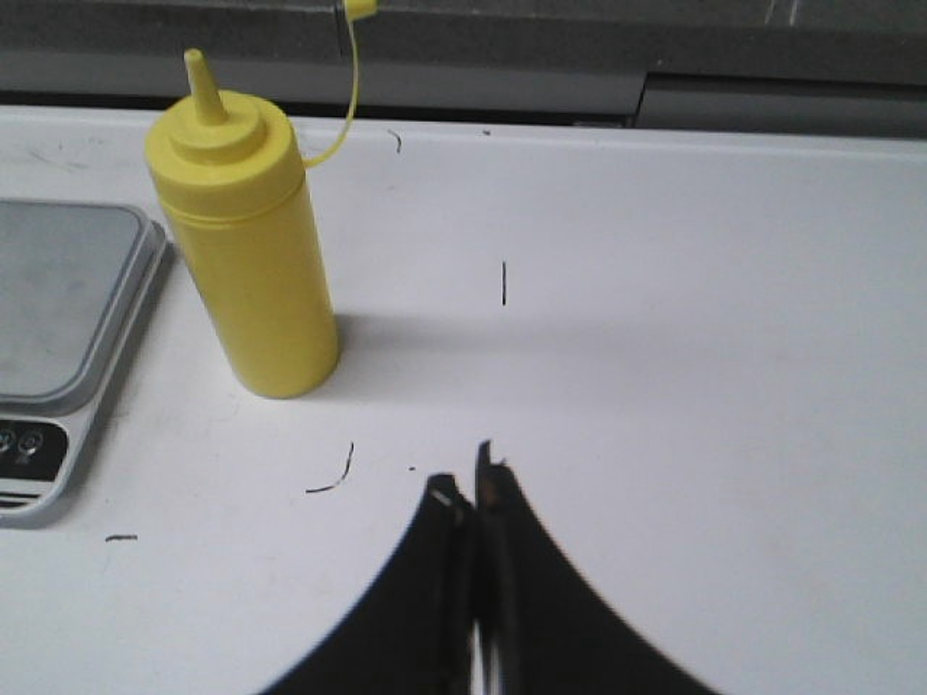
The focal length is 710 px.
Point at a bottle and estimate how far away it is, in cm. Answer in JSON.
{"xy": [226, 170], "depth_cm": 28.2}
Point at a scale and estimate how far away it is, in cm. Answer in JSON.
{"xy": [78, 264], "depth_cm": 41.5}
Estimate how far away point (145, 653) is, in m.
0.326
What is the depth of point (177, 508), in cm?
36.7
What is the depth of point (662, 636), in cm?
33.5
